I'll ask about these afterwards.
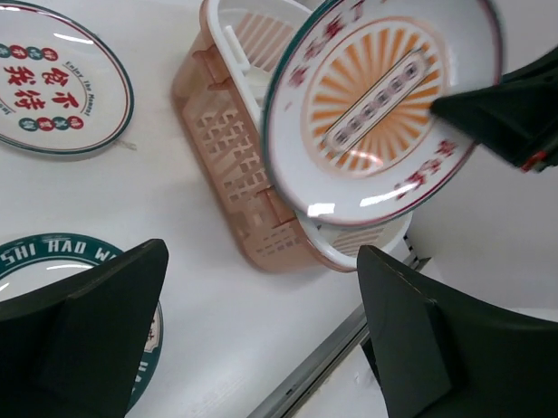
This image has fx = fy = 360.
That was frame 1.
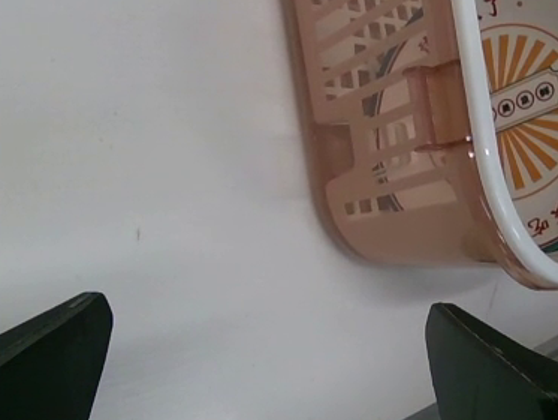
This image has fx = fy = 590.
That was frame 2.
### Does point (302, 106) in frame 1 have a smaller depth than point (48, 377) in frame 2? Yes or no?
no

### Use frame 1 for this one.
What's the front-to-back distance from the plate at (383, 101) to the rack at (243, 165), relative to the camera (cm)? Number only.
16.9

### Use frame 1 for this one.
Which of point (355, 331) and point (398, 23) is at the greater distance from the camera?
point (355, 331)

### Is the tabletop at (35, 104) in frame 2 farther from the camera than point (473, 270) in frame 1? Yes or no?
no

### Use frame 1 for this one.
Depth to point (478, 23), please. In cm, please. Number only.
25.3

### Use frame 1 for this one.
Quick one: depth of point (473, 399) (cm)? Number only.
6.5

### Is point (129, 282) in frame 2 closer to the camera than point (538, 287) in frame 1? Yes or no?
yes

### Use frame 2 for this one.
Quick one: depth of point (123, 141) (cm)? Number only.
35.6

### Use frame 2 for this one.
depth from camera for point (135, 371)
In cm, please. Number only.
33.8

